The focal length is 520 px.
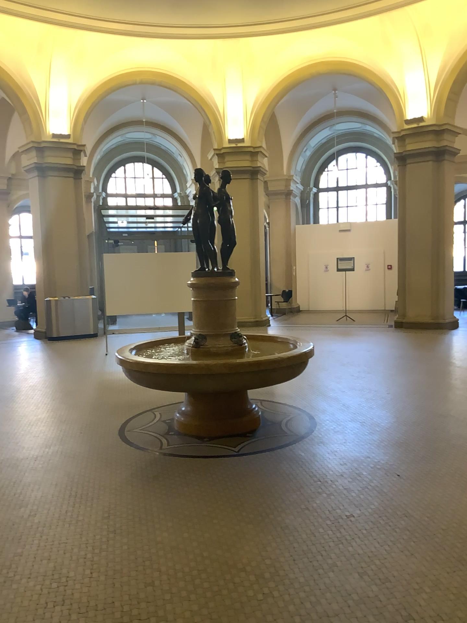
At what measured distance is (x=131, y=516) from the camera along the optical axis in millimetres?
3262

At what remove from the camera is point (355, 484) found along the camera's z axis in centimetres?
364

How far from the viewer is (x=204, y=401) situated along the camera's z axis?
4.89 metres

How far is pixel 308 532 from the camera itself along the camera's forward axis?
3.00 m

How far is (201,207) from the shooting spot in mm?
4922

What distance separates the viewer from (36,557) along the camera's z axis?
111 inches

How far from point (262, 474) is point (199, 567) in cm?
124

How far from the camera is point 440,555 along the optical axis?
275cm

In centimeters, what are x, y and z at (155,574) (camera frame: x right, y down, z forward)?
(-39, 138, 264)

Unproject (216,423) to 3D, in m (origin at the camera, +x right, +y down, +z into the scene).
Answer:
(-0.15, 1.12, 4.85)

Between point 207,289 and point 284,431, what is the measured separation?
1.52m

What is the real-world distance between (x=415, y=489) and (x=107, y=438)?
271 centimetres

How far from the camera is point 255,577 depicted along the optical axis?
2602mm

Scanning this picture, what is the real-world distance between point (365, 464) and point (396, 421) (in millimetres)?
1067

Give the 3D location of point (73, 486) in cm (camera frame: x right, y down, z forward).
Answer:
(-115, 131, 371)

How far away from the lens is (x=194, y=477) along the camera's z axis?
12.6 ft
